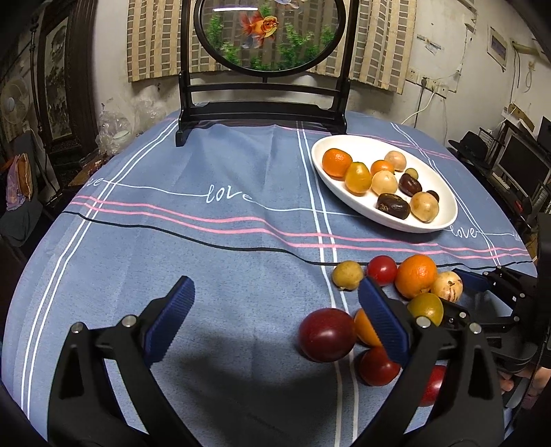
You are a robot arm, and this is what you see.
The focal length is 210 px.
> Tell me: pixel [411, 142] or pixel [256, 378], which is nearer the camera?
Pixel [256, 378] is the nearer one.
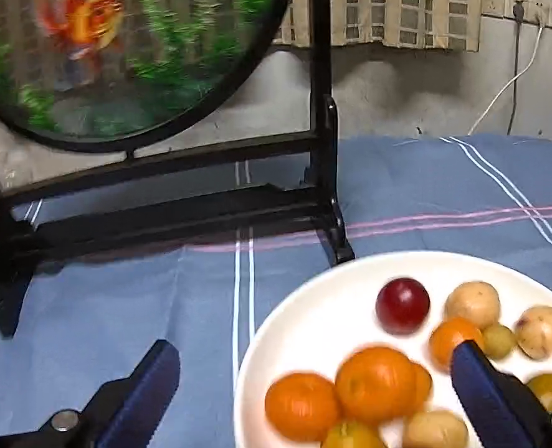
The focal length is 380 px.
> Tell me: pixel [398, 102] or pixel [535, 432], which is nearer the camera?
Pixel [535, 432] is the nearer one.
